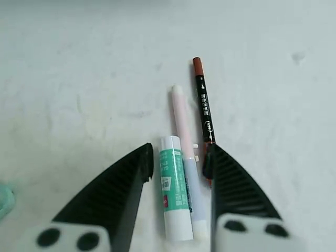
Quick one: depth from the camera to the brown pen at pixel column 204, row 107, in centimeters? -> 27
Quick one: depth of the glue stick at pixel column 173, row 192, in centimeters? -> 21
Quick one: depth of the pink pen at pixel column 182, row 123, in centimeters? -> 26
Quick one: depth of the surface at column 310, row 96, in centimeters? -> 31
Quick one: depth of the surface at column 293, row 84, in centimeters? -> 32
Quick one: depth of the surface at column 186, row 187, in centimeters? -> 22
